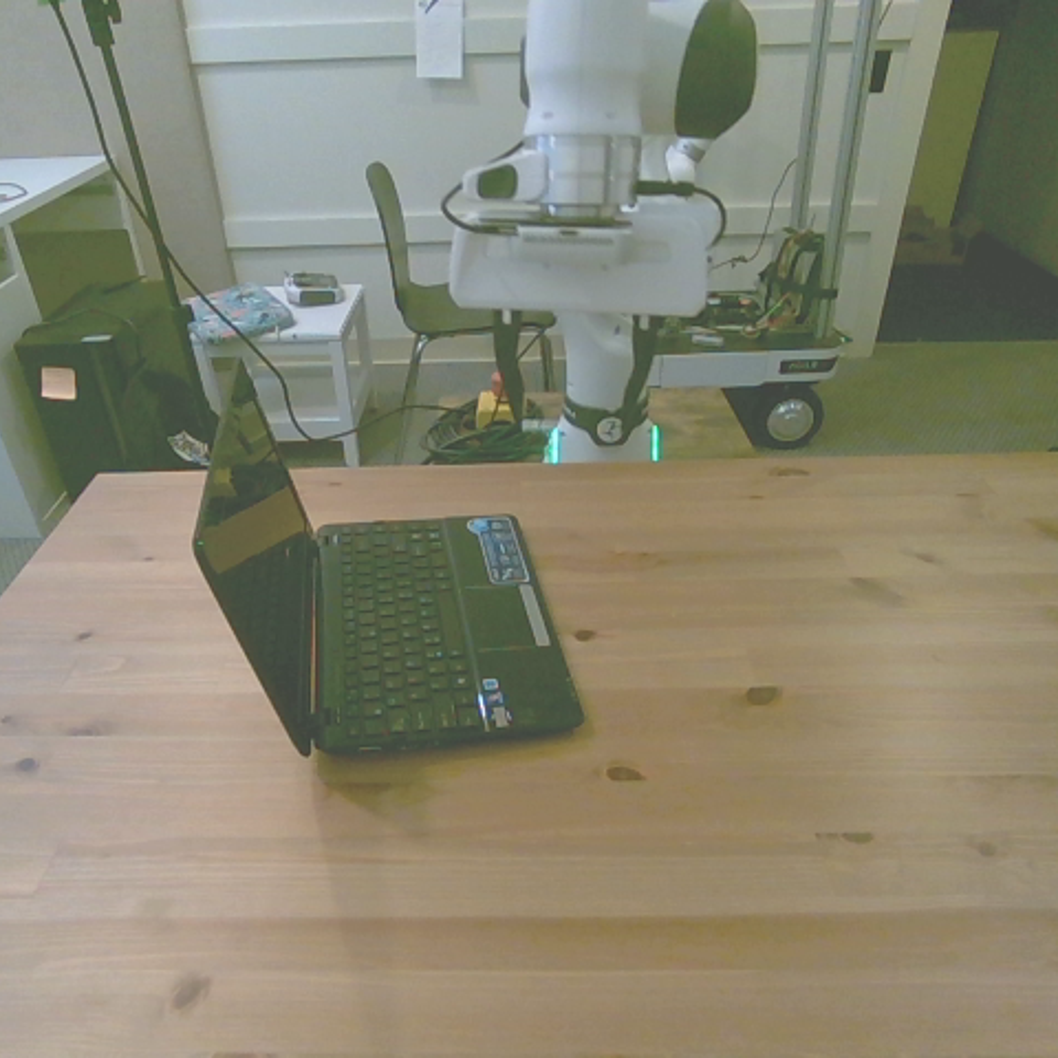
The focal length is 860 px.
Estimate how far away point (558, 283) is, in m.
0.65
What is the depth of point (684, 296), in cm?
63.6
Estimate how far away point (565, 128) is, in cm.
58.8
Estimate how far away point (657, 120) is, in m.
0.67
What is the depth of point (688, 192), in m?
0.62
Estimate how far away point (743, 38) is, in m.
0.63
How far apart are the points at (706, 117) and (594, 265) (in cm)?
14.6
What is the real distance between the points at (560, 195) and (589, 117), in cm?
5.2
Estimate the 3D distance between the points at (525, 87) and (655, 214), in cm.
14.2
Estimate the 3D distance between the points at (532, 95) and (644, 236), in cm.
12.6
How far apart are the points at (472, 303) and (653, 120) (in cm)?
19.8
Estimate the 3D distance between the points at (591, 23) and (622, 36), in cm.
2.3
